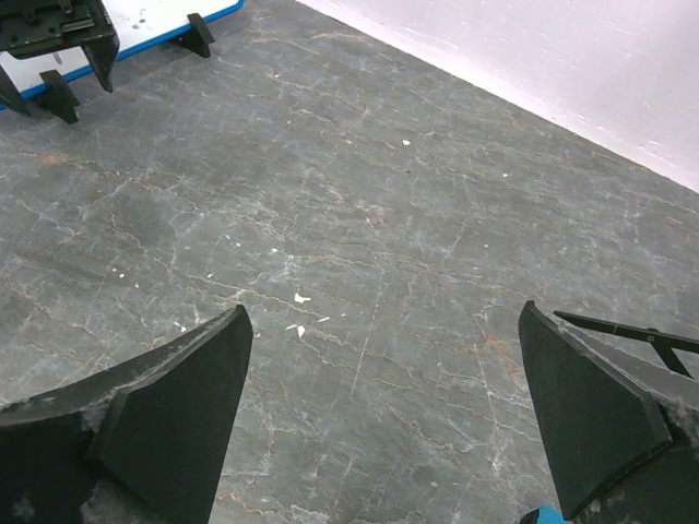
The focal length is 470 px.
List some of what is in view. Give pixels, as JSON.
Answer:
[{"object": "board", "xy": [152, 16]}]

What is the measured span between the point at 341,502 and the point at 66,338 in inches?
7.37

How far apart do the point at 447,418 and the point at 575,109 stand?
0.390 m

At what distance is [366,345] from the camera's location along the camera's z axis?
1.007ft

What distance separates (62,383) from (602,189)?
0.454 m

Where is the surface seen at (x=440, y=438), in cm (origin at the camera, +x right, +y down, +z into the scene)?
(5.4, 10.3, 27.2)

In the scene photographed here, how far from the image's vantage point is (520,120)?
0.492m

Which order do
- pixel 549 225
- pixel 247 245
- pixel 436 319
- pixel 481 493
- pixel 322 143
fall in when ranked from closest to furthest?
pixel 481 493 → pixel 436 319 → pixel 247 245 → pixel 549 225 → pixel 322 143

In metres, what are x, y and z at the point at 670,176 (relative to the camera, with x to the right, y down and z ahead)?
(0.337, -0.090, 0.466)

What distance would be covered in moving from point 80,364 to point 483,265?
0.900 feet

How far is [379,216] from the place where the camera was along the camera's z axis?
38.1 centimetres

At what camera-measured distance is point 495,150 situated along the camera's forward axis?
45.5cm

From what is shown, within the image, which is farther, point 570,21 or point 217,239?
point 570,21

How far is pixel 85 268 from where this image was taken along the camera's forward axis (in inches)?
12.79

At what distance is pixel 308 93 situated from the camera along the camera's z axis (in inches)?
18.91

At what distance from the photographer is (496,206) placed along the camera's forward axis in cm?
40.2

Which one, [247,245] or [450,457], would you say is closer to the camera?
[450,457]

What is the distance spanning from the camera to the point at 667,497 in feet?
0.220
